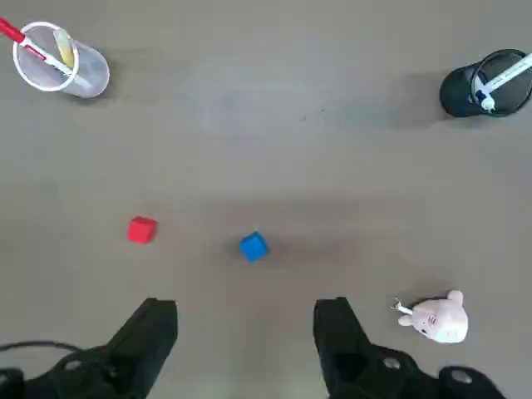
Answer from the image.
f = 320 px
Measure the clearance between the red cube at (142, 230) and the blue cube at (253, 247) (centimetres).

15.5

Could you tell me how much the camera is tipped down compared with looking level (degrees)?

80

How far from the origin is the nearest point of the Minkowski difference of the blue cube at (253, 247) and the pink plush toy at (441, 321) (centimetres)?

27.2

